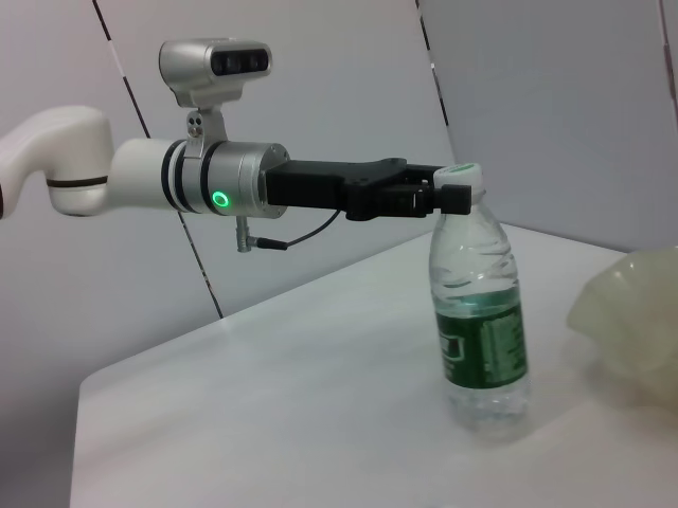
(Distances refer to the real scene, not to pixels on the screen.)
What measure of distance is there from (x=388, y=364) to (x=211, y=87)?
317 mm

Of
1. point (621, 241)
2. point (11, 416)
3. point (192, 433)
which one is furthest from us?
point (11, 416)

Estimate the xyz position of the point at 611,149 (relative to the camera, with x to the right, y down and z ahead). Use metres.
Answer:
(0.275, -0.109, 0.670)

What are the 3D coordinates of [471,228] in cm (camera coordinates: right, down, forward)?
(8.3, -1.8, 42.5)

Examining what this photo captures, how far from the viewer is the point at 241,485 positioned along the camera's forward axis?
20.13 inches

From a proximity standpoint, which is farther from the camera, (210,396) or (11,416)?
(11,416)

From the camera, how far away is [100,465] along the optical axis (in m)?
0.611

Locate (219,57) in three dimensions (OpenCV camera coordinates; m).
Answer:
(-0.085, -0.133, 0.435)

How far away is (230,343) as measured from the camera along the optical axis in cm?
80.1

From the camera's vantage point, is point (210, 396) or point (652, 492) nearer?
point (652, 492)

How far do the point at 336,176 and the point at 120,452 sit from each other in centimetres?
37.4

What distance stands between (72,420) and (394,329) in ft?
1.567

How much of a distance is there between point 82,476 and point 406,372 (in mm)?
317

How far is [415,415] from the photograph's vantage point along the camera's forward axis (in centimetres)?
53.1

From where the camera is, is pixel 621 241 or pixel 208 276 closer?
pixel 621 241

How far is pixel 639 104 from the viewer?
2.013 feet

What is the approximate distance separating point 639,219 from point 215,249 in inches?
21.05

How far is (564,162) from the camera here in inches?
29.39

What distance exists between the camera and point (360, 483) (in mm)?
470

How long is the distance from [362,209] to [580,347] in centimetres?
25.6

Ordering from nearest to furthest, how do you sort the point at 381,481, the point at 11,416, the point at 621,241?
the point at 381,481 → the point at 621,241 → the point at 11,416

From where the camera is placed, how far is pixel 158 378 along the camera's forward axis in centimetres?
76.5

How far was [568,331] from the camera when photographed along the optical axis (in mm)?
585
